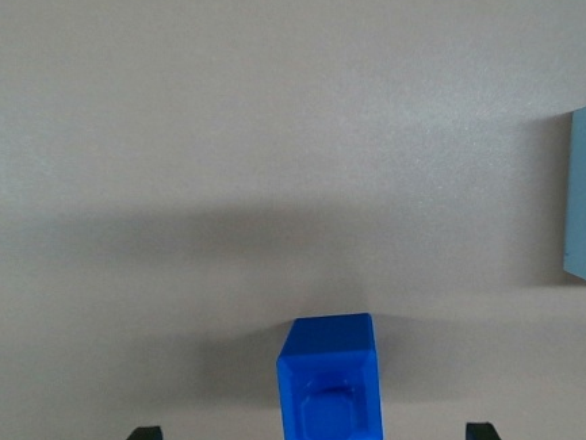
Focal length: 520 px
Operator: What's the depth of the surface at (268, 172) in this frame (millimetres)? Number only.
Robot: 298
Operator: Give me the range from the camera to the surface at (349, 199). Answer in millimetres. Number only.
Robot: 293
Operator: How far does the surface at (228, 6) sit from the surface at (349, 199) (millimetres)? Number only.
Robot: 124
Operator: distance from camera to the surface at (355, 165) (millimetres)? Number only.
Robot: 292
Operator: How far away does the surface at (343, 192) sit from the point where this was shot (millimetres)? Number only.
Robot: 294
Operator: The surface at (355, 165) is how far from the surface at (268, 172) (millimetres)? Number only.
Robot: 49
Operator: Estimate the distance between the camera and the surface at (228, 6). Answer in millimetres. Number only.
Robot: 294
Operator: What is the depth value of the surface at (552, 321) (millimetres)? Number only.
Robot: 284
